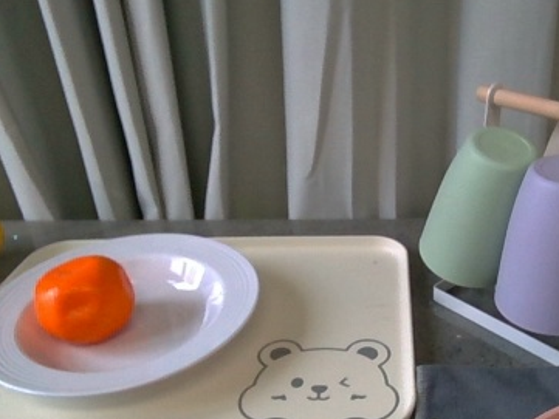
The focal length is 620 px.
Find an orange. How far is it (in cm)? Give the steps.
Position in the image: (82, 297)
Edges: (41, 322), (128, 279)
Size in the image = sqrt((128 - 41)^2 + (322 - 279)^2) = 97 px
Actual size: about 7.2 cm
Distance from the camera = focal length * actual size / size in the image = 620 * 7.2 / 97 = 46.0 cm
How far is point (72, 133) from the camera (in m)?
0.664
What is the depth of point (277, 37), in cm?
59.5
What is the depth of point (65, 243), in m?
0.635
